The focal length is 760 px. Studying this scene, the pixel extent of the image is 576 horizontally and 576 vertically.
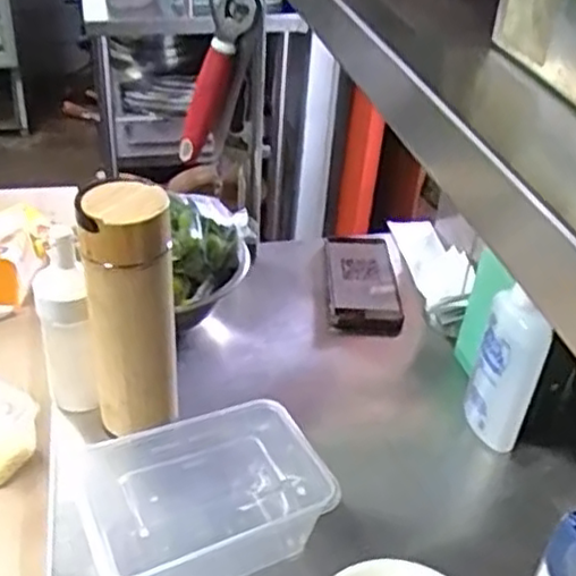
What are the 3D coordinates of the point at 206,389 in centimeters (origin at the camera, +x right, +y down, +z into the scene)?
(-8.9, 11.1, 82.3)

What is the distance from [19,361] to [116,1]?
37.72 inches

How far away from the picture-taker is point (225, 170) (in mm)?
867

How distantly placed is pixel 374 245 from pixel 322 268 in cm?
6.9

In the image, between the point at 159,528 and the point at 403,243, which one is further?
the point at 403,243

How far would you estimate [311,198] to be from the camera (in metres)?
2.09

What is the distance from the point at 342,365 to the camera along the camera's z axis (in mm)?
821

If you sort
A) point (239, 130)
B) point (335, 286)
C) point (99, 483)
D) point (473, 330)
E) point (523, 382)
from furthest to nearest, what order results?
point (335, 286)
point (239, 130)
point (473, 330)
point (523, 382)
point (99, 483)

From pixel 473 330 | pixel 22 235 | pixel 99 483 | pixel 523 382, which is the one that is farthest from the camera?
pixel 22 235

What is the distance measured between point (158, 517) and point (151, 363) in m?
0.12

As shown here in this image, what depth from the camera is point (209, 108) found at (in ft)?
2.37

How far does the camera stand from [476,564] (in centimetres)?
67.7

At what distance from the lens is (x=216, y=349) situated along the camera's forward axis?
2.854 feet

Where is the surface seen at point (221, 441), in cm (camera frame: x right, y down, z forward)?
(-5.1, 11.8, 57.8)

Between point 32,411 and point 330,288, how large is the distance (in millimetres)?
356

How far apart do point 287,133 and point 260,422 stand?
143.4 centimetres

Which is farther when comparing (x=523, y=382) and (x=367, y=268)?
(x=367, y=268)

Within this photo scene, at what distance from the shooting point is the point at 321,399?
0.83m

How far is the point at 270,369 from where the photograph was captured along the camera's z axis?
0.81 metres

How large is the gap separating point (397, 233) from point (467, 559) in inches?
16.35

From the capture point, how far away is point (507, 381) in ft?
2.09

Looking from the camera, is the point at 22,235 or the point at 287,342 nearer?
the point at 287,342

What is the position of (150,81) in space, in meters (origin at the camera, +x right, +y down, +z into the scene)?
(-0.389, -0.584, 2.134)
